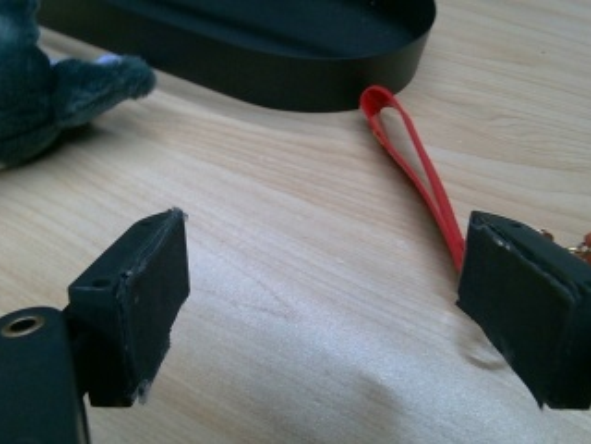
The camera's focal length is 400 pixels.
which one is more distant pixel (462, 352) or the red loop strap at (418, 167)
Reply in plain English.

As for pixel (462, 352) and the red loop strap at (418, 167), the farther away is the red loop strap at (418, 167).

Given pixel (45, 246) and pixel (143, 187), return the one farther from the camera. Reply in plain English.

Comparing pixel (45, 246) with pixel (143, 187), the object at greater depth is pixel (143, 187).

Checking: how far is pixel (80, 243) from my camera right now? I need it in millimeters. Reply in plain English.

Looking through the camera, pixel (80, 243) is about 146mm away.

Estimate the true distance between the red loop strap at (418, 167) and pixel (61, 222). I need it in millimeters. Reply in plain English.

The 3D distance between the red loop strap at (418, 167) and pixel (61, 222) comes to 153mm.

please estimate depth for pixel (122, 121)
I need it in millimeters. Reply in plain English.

Pixel (122, 121) appears at a camera distance of 191mm.

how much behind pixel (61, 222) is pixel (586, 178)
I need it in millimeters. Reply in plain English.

How much farther pixel (586, 178) is than pixel (61, 222) from the camera: 42mm.

